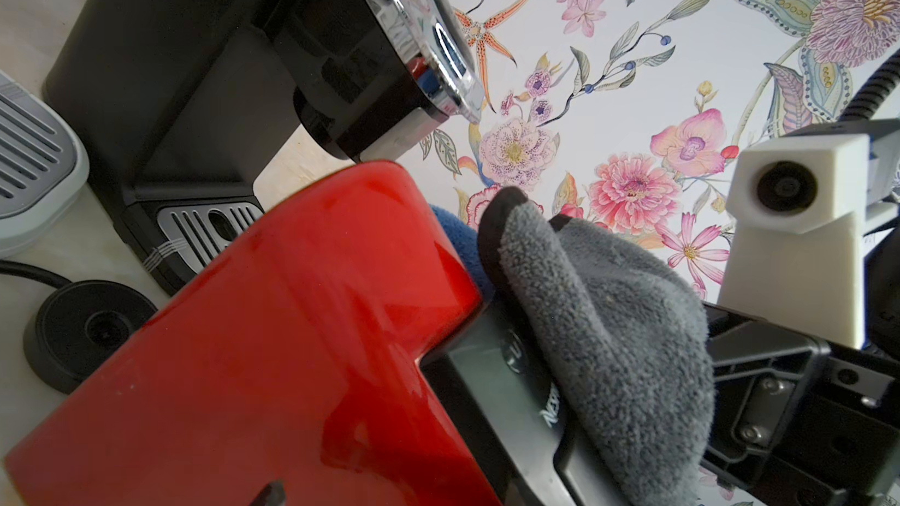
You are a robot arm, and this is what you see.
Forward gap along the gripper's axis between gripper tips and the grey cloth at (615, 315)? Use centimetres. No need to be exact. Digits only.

4

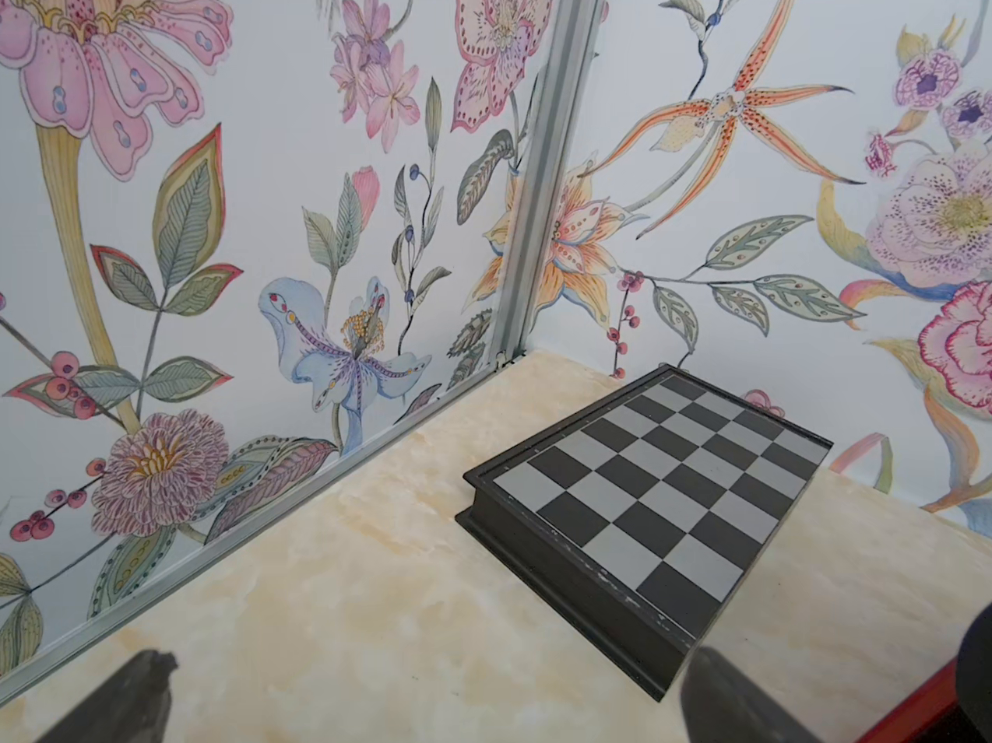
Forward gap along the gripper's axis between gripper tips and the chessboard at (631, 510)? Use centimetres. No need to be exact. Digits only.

21

